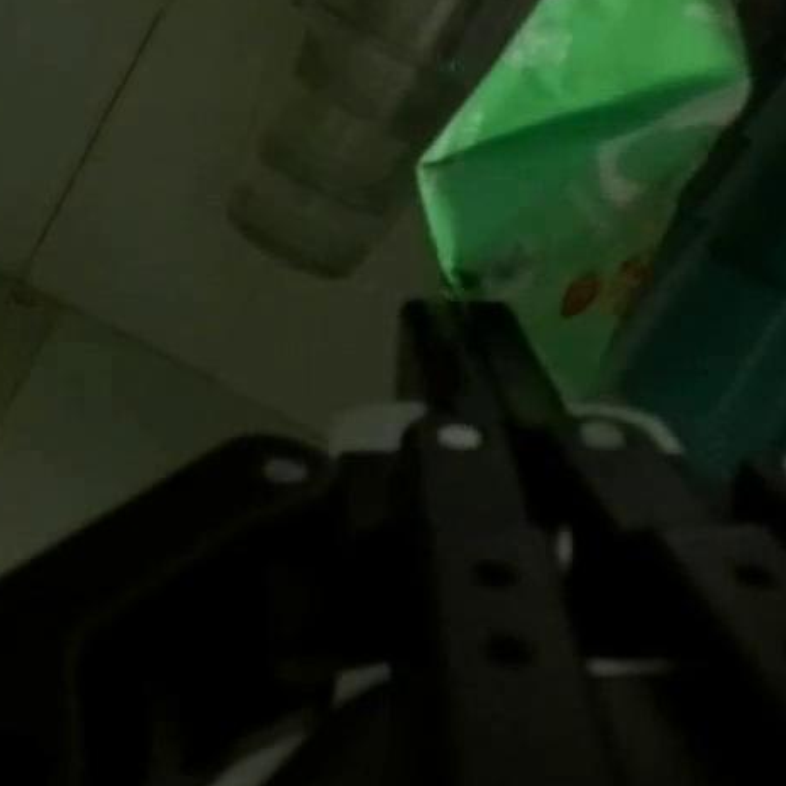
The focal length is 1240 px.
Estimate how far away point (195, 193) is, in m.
0.471
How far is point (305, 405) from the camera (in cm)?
48.9
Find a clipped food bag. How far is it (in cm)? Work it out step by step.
Position in the image: (578, 139)
Edge pixels: (515, 34), (717, 138)
Apparent size = √((717 − 515)² + (138 − 34)²) = 227 px
Physical size ≈ 2.9 cm
Distance from the camera = focal length × physical size ÷ apparent size = 1240 × 2.9 ÷ 227 = 15.8 cm
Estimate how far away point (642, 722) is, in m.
0.090
